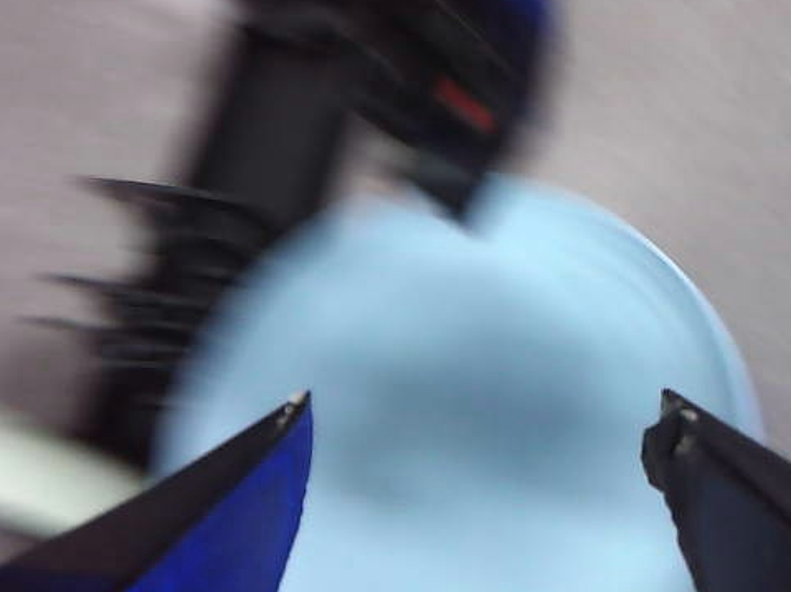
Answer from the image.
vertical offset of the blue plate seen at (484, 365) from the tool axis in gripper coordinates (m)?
down: 0.087 metres
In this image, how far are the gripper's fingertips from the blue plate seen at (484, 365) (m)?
around 0.204 metres
